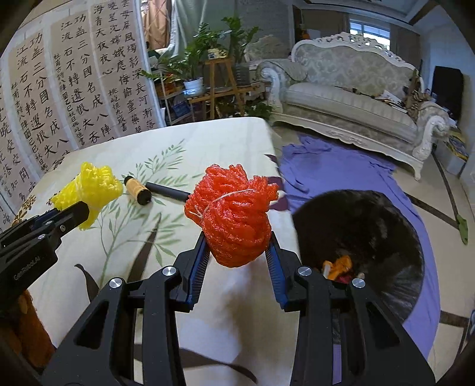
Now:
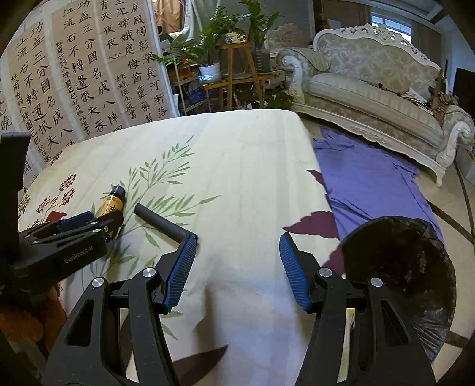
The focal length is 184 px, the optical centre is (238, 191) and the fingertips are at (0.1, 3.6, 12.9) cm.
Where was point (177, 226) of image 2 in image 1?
[179, 190]
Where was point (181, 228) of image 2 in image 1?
[182, 191]
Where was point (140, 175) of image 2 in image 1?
[145, 166]
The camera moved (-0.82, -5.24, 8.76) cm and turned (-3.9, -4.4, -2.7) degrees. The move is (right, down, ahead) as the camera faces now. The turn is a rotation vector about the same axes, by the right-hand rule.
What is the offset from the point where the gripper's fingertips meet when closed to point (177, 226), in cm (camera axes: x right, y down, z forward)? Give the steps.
In image 1: (179, 190)
Lens distortion: small
With the camera's turn undone = (179, 190) rotated by (3.9, 4.4, 2.7) degrees = (194, 175)
Shift in y = 175 - 226 = -51 px
Pixels from centre = 175 - 191 = -16 px
Depth = (focal length * move down - pixels from centre * move ahead) / shift = (184 * (-5.24) - (-16) * 8.76) / (-51) = (-964.16 - (-140.16)) / (-51) = -824 / (-51) = 16.2 cm
Right of the camera: about -5.6 cm
Down from the camera: about 3.2 cm
Offset = (right, down, depth) - fingertips = (-5.6, 3.2, 16.2) - (0.1, 3.6, 12.9) = (-5.7, -0.4, 3.3) cm
Between the fingers? no
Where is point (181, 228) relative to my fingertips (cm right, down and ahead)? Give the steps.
In image 1: (182, 191)
Lens distortion: small
With the camera's turn undone = (182, 191) rotated by (3.9, 4.4, 2.7) degrees = (197, 176)
Shift in y = 176 - 228 = -52 px
Pixels from centre = 176 - 191 = -15 px
Depth = (focal length * move down - pixels from centre * move ahead) / shift = (184 * (-5.24) - (-15) * 8.76) / (-52) = (-964.16 - (-131.4)) / (-52) = -832.76 / (-52) = 16.0 cm
Right of the camera: about -5.2 cm
Down from the camera: about 3.3 cm
Offset = (right, down, depth) - fingertips = (-5.2, 3.3, 16.0) - (0.1, 3.6, 12.9) = (-5.3, -0.3, 3.1) cm
Between the fingers? no
